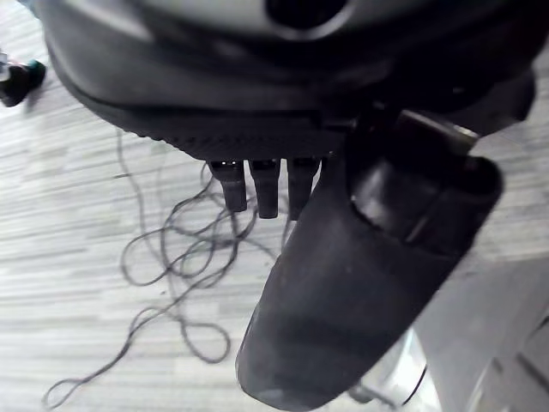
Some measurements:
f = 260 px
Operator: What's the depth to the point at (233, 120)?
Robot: 6.1 centimetres
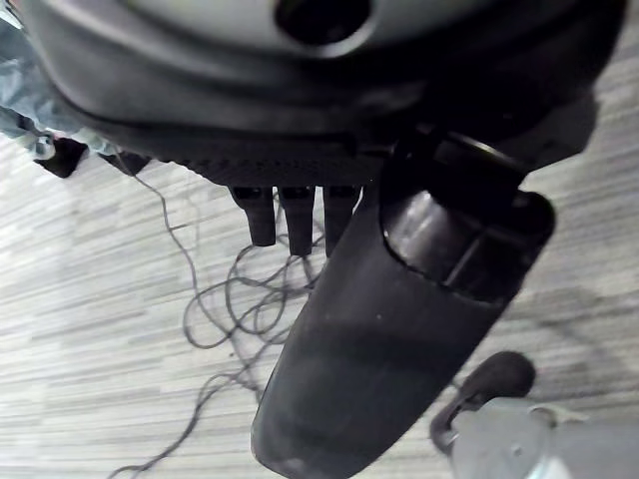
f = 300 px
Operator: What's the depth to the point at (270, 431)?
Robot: 9.8 centimetres
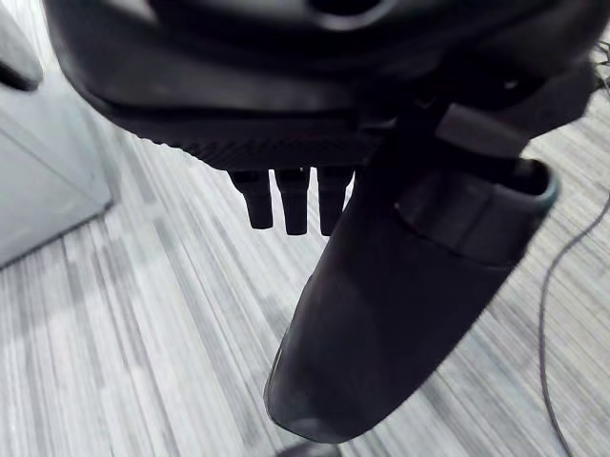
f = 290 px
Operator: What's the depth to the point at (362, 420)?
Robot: 9.1 centimetres
